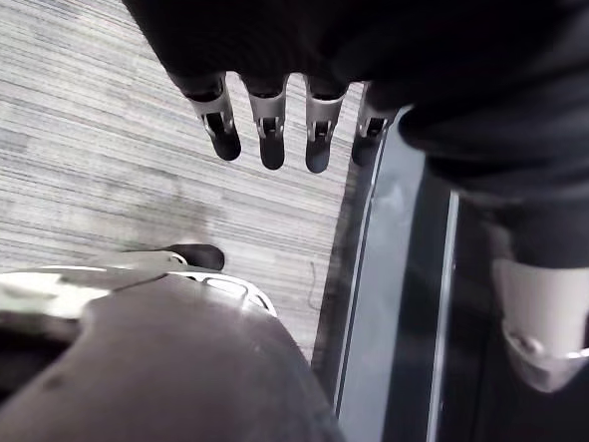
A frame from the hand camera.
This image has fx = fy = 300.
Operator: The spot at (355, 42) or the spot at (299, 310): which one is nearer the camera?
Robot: That's the spot at (355, 42).
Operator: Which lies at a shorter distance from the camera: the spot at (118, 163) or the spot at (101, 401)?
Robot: The spot at (101, 401) is closer.
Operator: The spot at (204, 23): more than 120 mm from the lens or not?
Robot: no
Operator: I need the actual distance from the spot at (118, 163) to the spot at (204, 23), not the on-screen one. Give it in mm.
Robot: The distance is about 560 mm.
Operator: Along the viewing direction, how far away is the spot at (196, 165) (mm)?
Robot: 588 mm or so.
